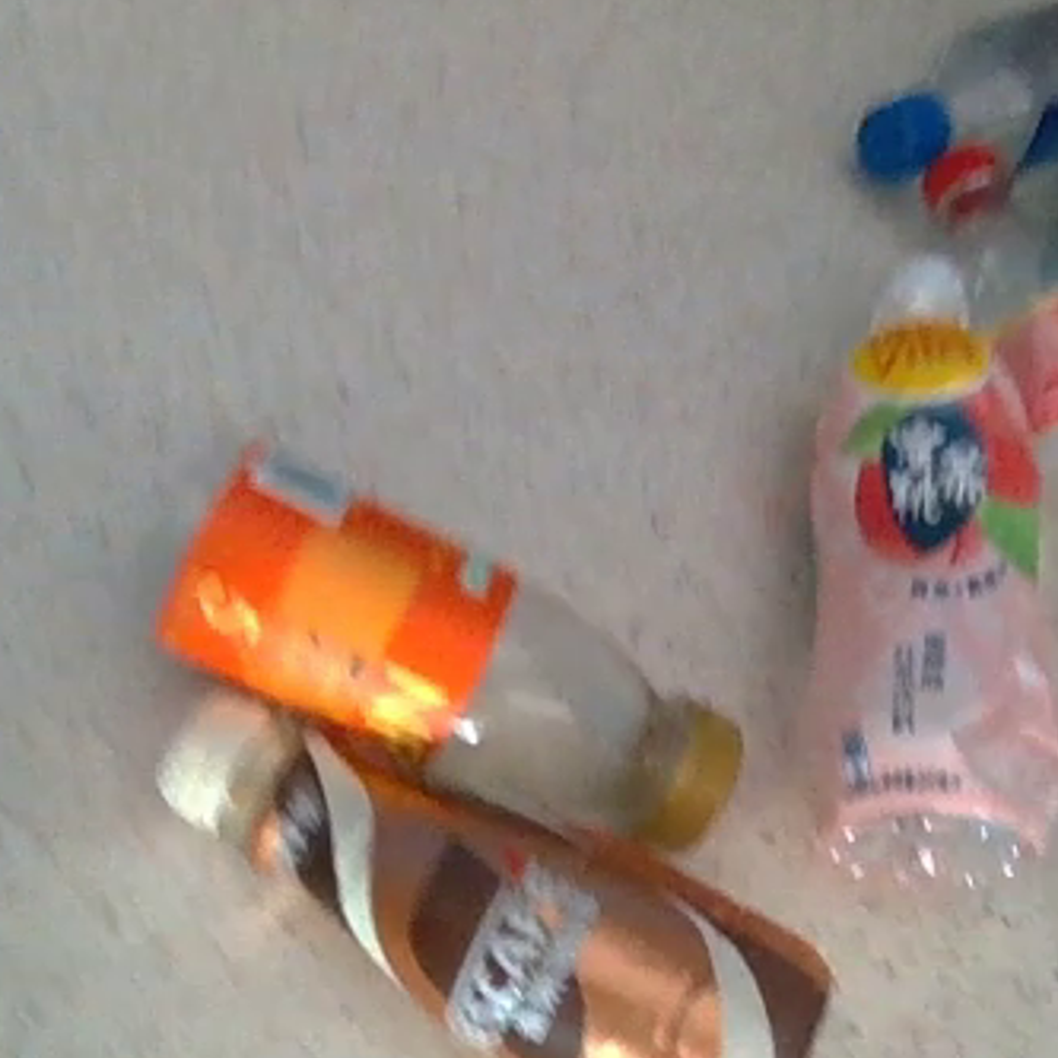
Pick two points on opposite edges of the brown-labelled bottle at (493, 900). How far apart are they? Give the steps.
Real size ≈ 4.8 cm
Edge pixels: (433, 1015), (534, 824)
Size in pixels = √((534 − 433)² + (1015 − 824)²) = 216 px
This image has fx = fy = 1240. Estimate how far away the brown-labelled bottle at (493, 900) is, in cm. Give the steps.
Distance from the camera = focal length × real size / size in pixels = 1240 × 4.8 / 216 = 27.6 cm
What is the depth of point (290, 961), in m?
0.309
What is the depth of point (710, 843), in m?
0.350
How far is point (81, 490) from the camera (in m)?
0.360
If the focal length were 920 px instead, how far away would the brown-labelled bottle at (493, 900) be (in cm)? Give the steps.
Distance from the camera = focal length × real size / size in pixels = 920 × 4.8 / 216 = 20.4 cm
